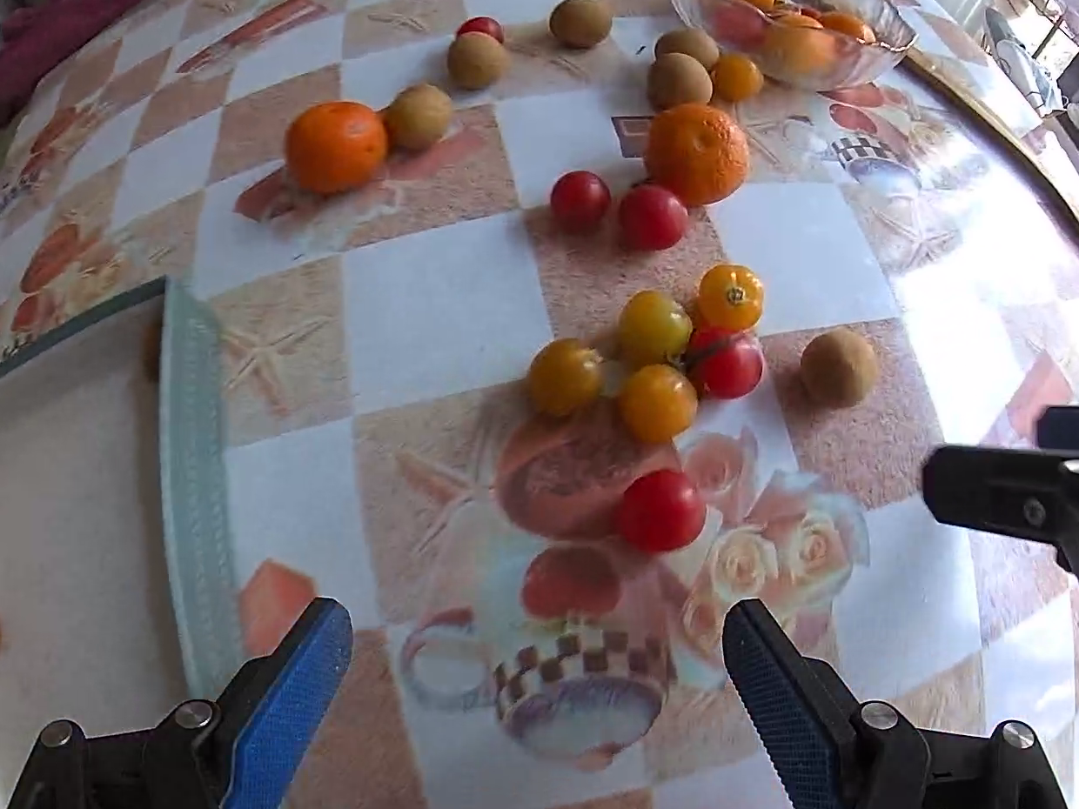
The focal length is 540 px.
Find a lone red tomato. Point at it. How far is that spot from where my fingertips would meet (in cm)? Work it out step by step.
Where the fingertips would meet: at (534, 595), depth ≈ 13.1 cm
Lone red tomato: at (660, 511), depth ≈ 13.5 cm
Ahead = object depth − fingertip depth = 13.5 − 13.1 = 0.4 cm
Right of the fingertips ≈ 3.2 cm
Down from the fingertips ≈ -2.1 cm
Straight-line distance = √(ahead² + right² + down²) = √(0.4² + 3.2² + (-2.1)²) = 3.8 cm
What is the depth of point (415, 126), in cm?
16.6
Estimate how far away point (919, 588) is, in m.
0.141
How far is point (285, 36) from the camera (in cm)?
21.1
